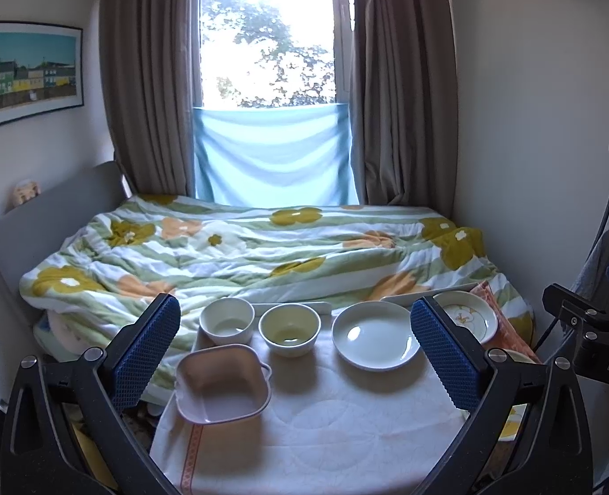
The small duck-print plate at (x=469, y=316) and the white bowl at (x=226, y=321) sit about 61.0 cm from each other.
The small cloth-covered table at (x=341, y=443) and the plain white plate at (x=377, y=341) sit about 25.8 cm from each other.
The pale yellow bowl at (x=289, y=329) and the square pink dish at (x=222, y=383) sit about 19.5 cm from each other.
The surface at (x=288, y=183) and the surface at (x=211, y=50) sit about 114.2 cm from each other.
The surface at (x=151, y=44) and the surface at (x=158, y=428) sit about 192.3 cm from each other.
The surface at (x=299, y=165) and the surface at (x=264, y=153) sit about 26.2 cm from each other.
